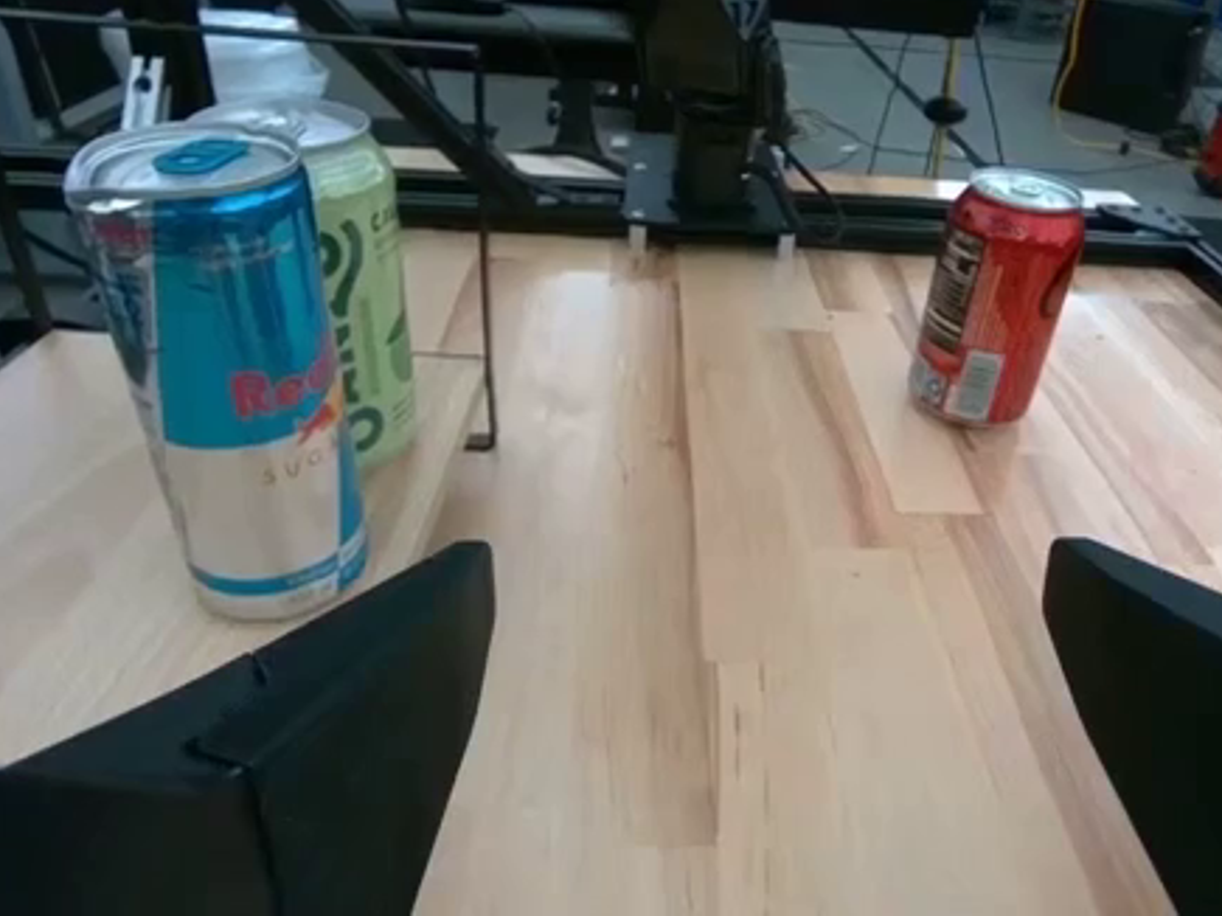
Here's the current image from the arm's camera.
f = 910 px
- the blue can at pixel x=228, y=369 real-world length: 14.0 cm
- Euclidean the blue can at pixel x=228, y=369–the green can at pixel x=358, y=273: 7.8 cm
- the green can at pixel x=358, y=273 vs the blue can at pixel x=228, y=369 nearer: the blue can
